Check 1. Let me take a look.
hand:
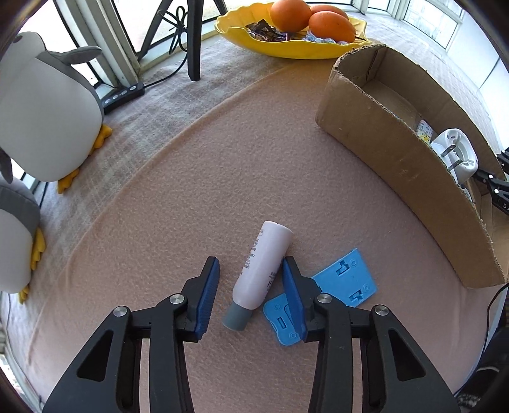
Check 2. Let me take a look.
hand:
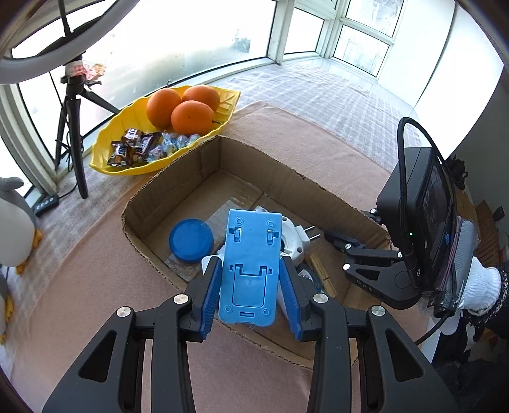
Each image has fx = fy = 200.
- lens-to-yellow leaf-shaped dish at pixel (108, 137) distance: 0.260 m.
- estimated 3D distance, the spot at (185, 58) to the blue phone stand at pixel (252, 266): 0.543 m.
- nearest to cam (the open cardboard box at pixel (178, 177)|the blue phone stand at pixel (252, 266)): The blue phone stand.
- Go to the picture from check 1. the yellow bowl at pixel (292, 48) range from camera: 0.145 m.
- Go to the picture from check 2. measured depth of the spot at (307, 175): 0.306 m.
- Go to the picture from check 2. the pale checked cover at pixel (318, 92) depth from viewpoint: 0.534 m.
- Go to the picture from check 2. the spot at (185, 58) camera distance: 0.381 m.
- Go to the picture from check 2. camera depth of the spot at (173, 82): 0.407 m.
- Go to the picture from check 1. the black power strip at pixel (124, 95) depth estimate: 0.183 m.
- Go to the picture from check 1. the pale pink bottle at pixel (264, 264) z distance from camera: 0.111 m.
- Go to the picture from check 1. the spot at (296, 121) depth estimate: 0.161 m.
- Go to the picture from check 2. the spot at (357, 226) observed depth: 0.211 m.
